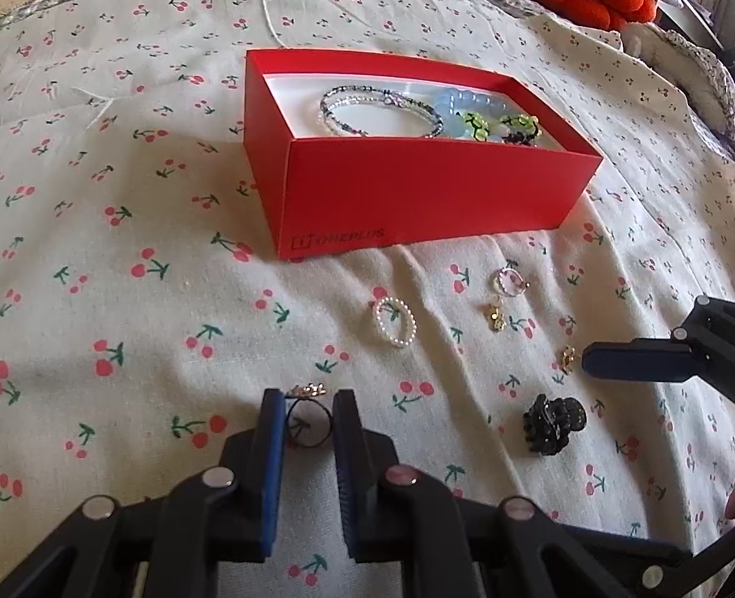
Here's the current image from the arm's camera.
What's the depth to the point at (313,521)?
4.2 inches
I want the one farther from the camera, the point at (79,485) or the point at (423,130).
the point at (423,130)
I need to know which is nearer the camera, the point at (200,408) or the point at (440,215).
the point at (200,408)
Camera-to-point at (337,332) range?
5.8 inches
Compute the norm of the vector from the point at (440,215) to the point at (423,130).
1.7 inches
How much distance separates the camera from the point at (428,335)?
6.2 inches
